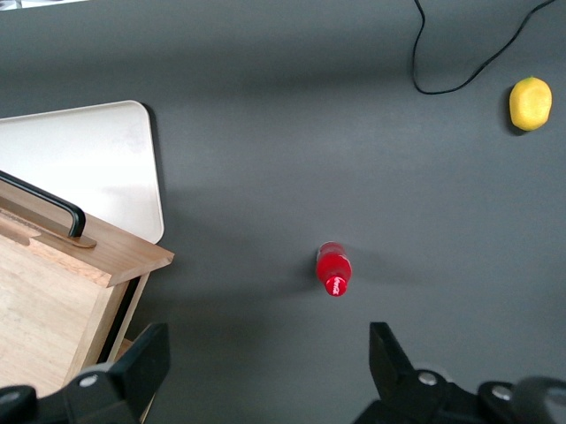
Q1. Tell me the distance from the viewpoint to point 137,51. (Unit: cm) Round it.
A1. approx. 61 centimeters

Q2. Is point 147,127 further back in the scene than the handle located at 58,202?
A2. yes

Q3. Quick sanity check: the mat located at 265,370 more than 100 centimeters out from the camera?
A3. no

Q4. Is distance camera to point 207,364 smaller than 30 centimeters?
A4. no

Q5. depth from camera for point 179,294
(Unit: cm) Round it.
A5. approx. 64 centimeters

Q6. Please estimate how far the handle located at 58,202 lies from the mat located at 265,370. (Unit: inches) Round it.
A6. approx. 18 inches

